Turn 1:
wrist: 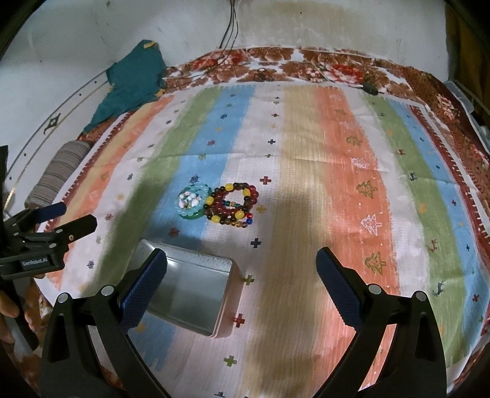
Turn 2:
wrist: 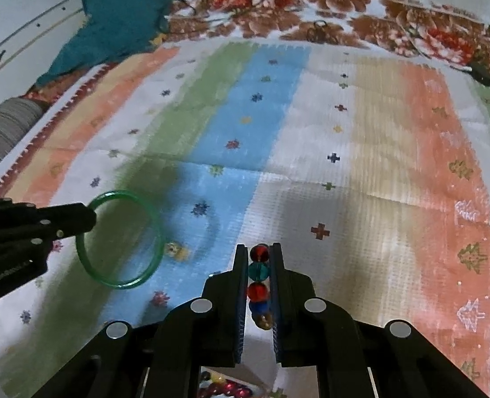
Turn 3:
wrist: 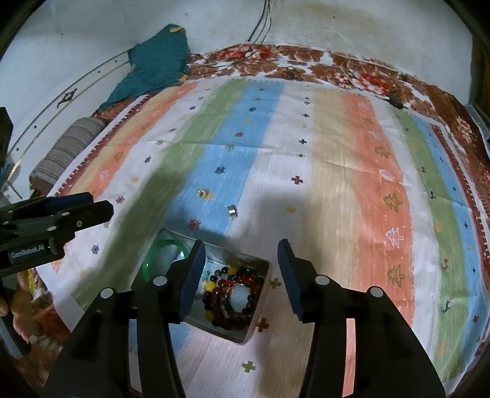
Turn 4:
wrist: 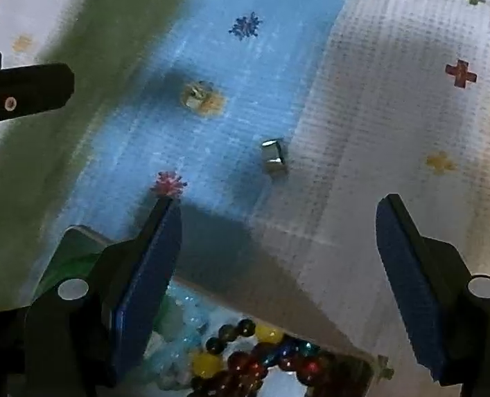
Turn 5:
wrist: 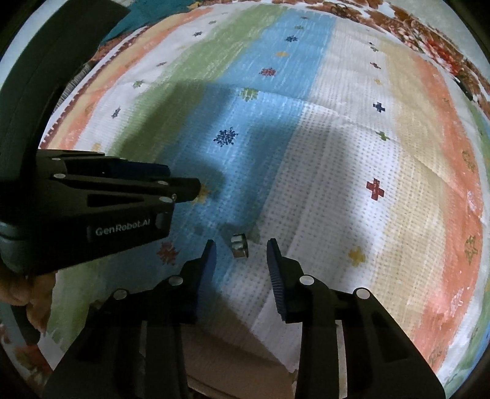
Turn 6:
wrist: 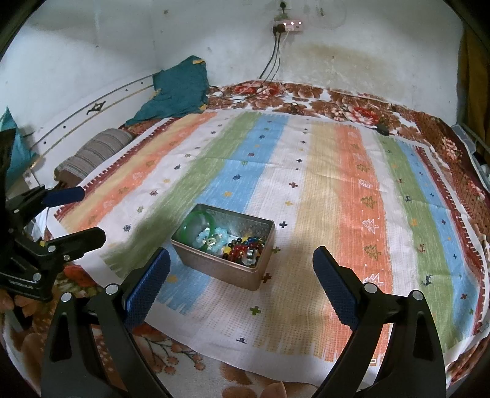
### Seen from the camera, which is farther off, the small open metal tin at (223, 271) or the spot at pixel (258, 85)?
the spot at pixel (258, 85)

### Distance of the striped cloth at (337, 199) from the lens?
15.2 inches

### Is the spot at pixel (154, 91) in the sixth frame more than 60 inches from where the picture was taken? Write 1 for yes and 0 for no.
0

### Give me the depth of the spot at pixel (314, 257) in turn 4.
8.6 inches

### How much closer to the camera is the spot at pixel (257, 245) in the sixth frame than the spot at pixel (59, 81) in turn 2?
13.3 inches

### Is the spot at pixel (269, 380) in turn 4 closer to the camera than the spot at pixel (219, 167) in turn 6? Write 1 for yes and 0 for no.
1

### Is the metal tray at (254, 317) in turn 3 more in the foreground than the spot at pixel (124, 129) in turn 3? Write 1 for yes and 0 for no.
1

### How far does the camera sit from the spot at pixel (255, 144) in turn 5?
6.3 inches

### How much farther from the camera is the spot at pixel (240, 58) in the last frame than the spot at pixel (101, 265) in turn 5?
30.1 inches

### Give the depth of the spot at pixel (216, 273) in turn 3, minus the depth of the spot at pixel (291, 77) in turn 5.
2.1 inches

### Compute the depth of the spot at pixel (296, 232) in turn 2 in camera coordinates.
11.2 inches

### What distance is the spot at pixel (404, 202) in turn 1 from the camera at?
10.2 inches

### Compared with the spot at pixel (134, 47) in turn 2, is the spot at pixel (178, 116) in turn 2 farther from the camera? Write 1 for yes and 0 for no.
0

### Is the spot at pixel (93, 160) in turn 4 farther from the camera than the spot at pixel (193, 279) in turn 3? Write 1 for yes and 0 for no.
1

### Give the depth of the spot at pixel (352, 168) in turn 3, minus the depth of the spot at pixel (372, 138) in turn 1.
-1.9 inches

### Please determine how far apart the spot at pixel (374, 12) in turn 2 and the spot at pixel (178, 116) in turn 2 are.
24.6 inches

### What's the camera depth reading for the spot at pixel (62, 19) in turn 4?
11.9 inches

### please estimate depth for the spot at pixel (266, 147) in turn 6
22.1 inches

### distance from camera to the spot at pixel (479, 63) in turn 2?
17.0 inches

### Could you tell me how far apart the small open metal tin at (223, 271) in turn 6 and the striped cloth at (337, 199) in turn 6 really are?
11.4 inches

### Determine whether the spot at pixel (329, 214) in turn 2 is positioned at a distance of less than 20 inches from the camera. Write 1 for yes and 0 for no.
1

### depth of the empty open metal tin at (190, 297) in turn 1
9.2 inches

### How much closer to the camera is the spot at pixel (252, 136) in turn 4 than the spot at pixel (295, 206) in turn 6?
5.5 inches

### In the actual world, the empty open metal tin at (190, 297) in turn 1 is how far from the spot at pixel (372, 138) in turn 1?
19.6 inches

